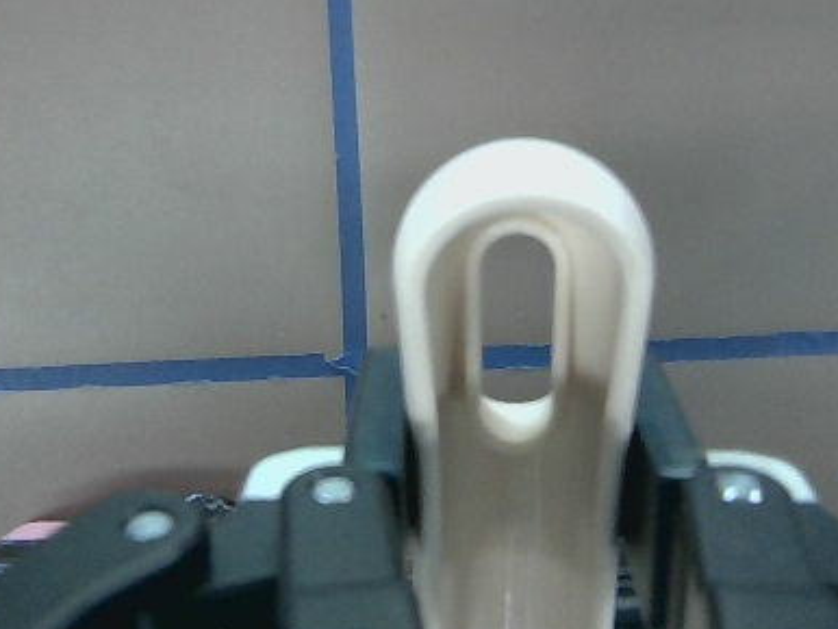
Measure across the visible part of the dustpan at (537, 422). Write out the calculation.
Physical size: about 2.9 cm
Endpoints: (409, 422), (632, 422)
Size in pixels = 632 - 409 = 223 px
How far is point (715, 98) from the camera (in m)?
0.425
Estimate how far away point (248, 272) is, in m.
0.416
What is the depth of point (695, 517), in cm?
10.1
